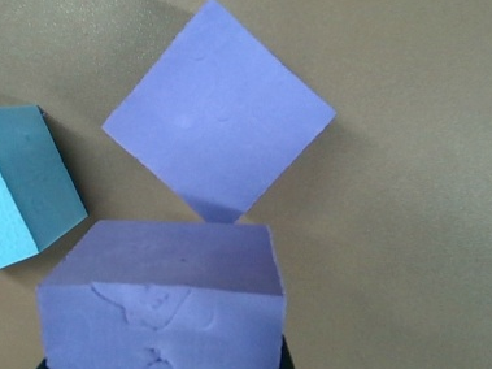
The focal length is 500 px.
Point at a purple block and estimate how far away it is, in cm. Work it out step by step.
Pixel: (162, 315)
Edge pixels: (47, 356), (279, 356)
Size in the image = 279 − 47 = 232 px
Real size ≈ 5.7 cm
Depth = focal length × real size ÷ size in the image = 500 × 5.7 ÷ 232 = 12.3 cm
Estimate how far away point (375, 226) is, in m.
0.242
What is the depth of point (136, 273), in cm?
12.5
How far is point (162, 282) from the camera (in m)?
0.120
